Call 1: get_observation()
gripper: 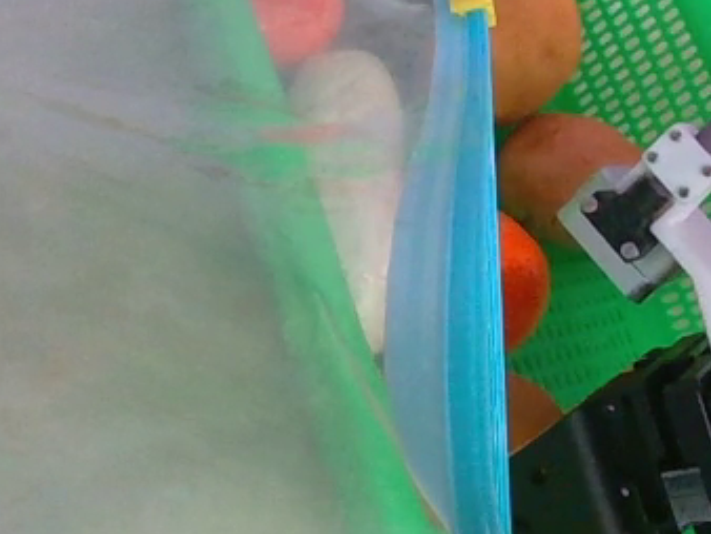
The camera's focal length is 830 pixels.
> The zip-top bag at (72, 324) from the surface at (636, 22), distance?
30.3 centimeters.
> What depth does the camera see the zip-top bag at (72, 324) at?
29.4 centimeters.
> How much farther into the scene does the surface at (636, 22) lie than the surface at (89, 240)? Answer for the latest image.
10.3 centimeters.
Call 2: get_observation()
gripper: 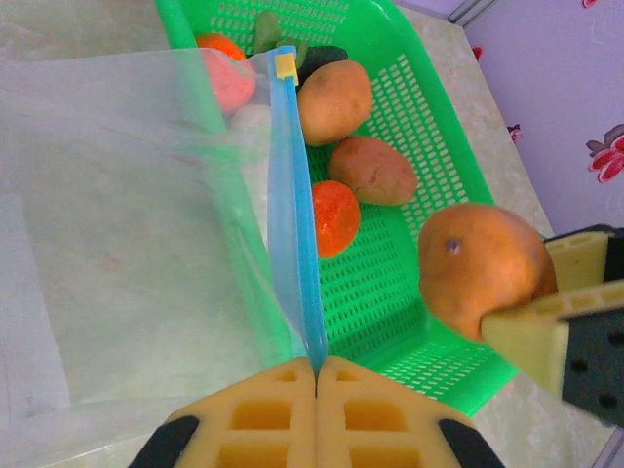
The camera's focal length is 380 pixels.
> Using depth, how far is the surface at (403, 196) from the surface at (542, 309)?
22.3 centimeters.
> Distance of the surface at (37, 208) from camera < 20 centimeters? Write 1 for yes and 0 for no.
0
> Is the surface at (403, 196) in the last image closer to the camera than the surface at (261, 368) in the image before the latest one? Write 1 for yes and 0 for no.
0
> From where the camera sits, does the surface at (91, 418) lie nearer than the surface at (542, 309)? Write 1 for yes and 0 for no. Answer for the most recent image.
0
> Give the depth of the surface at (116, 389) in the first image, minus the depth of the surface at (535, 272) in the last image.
12.7 centimeters.
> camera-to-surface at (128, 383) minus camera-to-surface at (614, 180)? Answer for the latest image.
-36.6 centimeters.
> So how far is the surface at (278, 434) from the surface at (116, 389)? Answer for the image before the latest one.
5.9 centimeters.
